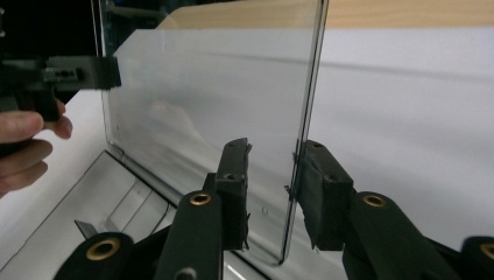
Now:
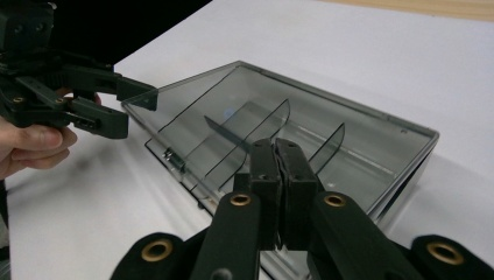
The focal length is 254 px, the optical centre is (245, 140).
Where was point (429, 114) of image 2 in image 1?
hidden
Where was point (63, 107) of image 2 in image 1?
moved
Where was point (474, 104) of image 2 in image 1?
[367, 155]
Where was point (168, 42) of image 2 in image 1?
[75, 108]
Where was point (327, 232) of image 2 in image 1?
on the gripper
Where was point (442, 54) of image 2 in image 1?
[333, 82]
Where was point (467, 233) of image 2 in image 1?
out of view
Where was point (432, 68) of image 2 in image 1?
[323, 105]
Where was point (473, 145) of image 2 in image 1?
hidden
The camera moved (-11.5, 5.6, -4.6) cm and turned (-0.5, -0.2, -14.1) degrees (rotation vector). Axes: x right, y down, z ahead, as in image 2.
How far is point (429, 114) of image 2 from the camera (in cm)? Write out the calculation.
Same point in image 1: hidden, so can't triangulate
Depth by eye ~ 21.1 cm
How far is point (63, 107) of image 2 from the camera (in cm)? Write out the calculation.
Same point in image 1: it moved, so can't triangulate
Depth by eye ~ 18.1 cm
